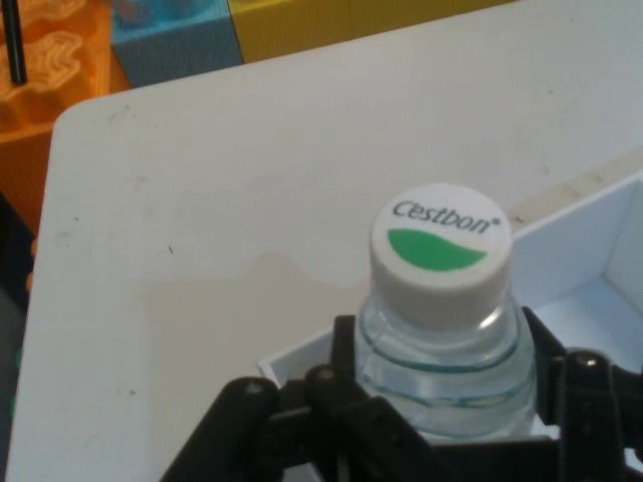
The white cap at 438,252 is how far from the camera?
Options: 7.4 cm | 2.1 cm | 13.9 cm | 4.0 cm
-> 13.9 cm
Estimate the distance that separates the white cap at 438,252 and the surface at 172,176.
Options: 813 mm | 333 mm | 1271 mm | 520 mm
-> 333 mm
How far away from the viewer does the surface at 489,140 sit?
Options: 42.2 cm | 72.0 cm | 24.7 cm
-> 42.2 cm
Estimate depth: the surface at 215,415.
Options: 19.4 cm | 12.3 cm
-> 12.3 cm
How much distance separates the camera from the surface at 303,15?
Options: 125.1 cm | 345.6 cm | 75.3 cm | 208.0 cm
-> 75.3 cm
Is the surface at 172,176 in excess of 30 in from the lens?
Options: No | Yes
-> No
